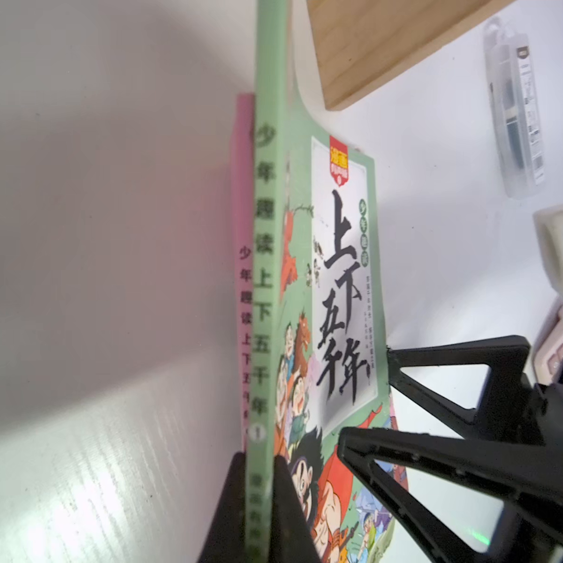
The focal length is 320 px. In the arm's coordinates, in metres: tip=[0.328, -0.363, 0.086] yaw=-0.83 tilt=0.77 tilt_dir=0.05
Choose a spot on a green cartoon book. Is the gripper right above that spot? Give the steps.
Green cartoon book: at (318, 388)
Going straight down, the gripper lands at: (190, 417)
Offset right in the picture ≈ 0.055 m
Offset up in the picture ≈ 0.011 m
Picture right, in the arm's axes = (cos(yaw), sin(yaw)) = (cos(-0.83), sin(-0.83)) = (0.675, -0.738)
Picture up, in the arm's axes = (-sin(yaw), cos(yaw)) = (0.738, 0.675)
Move = offset right · picture right + offset up · picture up = 0.055 · (0.675, -0.738) + 0.011 · (0.738, 0.675) = (0.045, -0.033) m
Goal = tip + move = (0.328, -0.363) + (0.045, -0.033) = (0.373, -0.396) m
Distance to move = √(0.045² + (-0.033)²) = 0.056 m
Lined up (within 0.02 m)? 0.056 ≥ 0.02, so no
